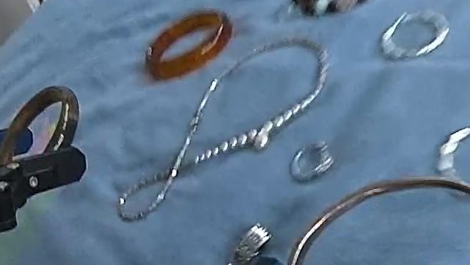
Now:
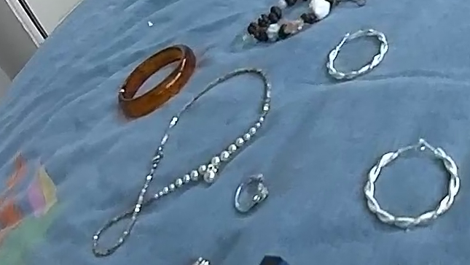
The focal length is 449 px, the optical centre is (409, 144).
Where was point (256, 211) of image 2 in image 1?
[319, 179]
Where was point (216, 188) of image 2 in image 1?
[268, 155]
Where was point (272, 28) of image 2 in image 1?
[319, 2]
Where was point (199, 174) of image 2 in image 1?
[248, 139]
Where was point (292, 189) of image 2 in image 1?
[360, 159]
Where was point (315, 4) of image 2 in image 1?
out of view
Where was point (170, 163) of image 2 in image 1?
[212, 127]
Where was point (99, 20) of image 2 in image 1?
out of view
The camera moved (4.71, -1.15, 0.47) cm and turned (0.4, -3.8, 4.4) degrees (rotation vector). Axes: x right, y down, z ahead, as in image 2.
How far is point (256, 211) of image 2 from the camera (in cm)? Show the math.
In image 1: (319, 179)
Lens distortion: too large to triangulate
Depth ≈ 20.6 cm
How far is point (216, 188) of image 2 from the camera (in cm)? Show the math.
In image 1: (268, 155)
Lens distortion: too large to triangulate
Depth ≈ 22.5 cm
